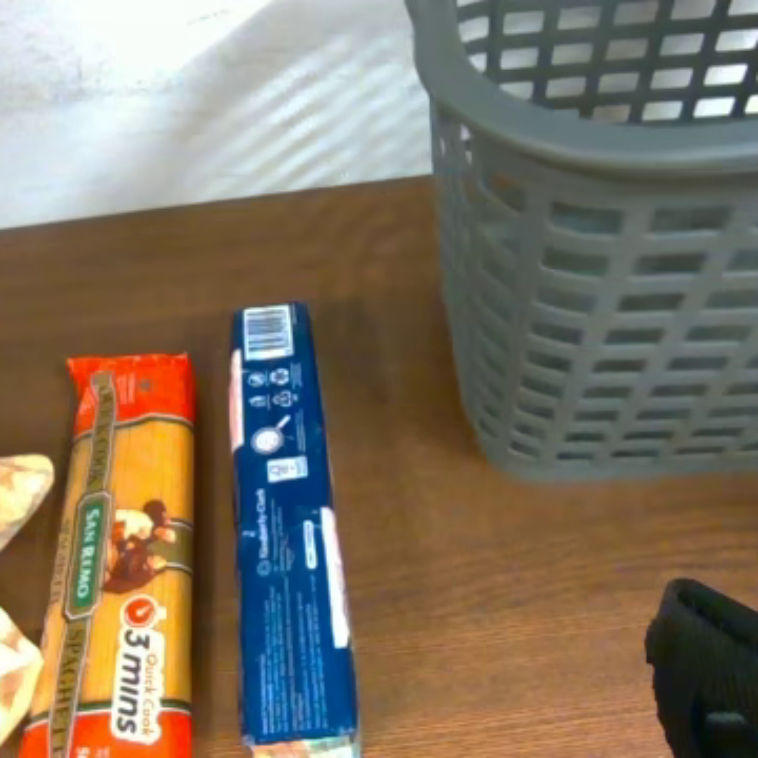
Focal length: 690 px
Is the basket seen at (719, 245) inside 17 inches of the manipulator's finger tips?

Yep.

